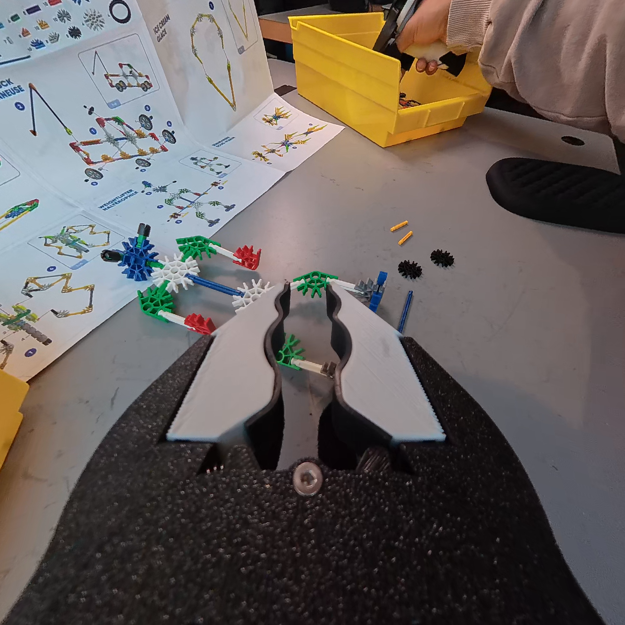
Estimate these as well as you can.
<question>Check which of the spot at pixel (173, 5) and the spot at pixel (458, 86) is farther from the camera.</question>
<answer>the spot at pixel (458, 86)</answer>
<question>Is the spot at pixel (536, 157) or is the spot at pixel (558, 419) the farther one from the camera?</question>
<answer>the spot at pixel (536, 157)</answer>
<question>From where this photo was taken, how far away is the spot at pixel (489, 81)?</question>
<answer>about 0.376 meters</answer>
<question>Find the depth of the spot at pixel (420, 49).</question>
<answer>about 0.409 meters</answer>
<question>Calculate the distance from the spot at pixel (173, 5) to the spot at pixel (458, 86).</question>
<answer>about 0.437 meters</answer>
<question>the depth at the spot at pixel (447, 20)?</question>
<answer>about 0.358 meters</answer>
